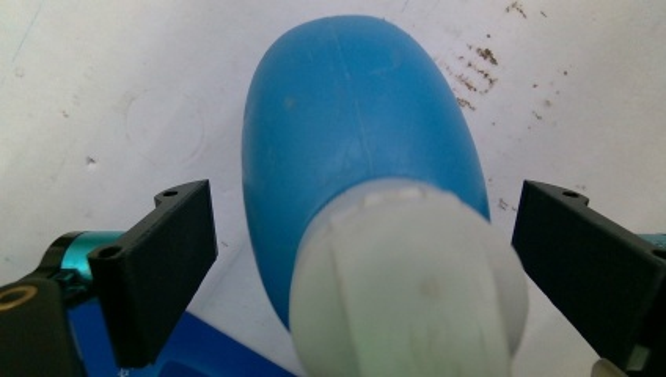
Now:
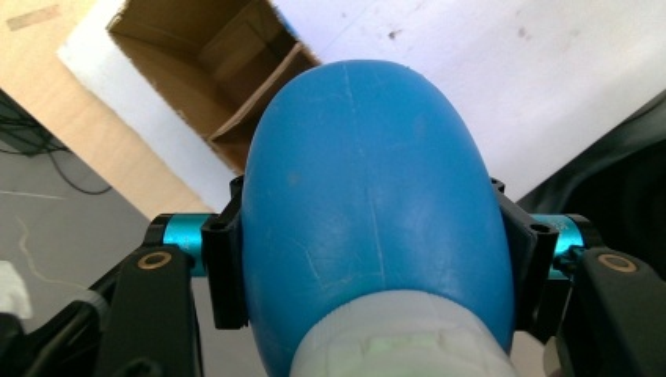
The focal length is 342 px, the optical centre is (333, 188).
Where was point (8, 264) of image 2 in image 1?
out of view
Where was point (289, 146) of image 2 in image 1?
moved
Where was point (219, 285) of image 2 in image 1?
on the gripper
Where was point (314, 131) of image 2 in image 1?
moved
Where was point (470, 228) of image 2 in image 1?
moved
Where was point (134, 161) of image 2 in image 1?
out of view
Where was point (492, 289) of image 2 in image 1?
on the gripper
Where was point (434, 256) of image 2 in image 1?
moved
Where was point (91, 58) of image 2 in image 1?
out of view
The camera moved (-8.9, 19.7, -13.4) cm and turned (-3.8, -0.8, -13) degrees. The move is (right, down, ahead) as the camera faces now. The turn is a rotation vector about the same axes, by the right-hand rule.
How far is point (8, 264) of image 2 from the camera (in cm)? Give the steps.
Match in image 1: out of view, so can't triangulate
Estimated depth ≈ 118.9 cm
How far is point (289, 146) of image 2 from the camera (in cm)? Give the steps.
Match in image 1: it moved, so can't triangulate
Estimated depth ≈ 8.1 cm
